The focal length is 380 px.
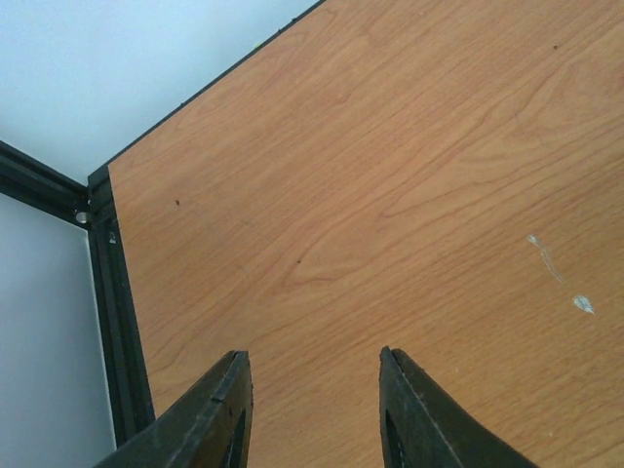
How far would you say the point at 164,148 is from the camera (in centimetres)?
32.1

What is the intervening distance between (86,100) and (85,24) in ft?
0.206

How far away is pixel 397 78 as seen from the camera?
0.250 metres

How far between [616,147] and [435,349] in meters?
0.130

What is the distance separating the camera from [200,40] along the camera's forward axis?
0.320m

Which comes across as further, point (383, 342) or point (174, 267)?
point (174, 267)

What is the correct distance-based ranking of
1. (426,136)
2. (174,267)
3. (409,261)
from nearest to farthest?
(409,261), (426,136), (174,267)

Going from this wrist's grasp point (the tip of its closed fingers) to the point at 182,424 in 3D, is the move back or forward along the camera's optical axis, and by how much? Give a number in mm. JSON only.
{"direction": "back", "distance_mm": 35}

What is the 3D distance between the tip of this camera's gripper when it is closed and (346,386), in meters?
0.103

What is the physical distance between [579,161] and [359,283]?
12.4 cm

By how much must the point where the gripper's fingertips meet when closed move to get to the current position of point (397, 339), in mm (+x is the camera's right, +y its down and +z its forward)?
(42, 17, 92)

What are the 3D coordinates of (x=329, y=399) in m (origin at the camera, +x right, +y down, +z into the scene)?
(0.010, 0.082, 0.189)

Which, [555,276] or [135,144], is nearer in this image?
[555,276]

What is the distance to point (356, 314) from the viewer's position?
200 mm

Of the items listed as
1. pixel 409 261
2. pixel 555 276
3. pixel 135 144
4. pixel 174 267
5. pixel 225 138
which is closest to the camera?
pixel 555 276

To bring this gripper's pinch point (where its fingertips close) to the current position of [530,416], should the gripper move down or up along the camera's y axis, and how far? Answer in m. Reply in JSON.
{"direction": "down", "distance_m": 0.039}

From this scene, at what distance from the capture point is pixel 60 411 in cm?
24.9

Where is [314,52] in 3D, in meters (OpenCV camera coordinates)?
(0.004, -0.141, 0.293)

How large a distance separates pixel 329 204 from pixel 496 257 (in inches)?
3.85

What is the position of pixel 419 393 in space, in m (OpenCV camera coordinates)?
(0.021, 0.029, 0.071)

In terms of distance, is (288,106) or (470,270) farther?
(288,106)

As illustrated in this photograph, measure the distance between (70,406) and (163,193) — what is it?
0.532ft

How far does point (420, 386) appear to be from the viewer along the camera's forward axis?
0.073 metres

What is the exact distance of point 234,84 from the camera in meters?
0.317

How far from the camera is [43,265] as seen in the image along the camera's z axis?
30.7cm

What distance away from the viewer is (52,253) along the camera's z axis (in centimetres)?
32.3

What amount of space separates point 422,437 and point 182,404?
0.042m
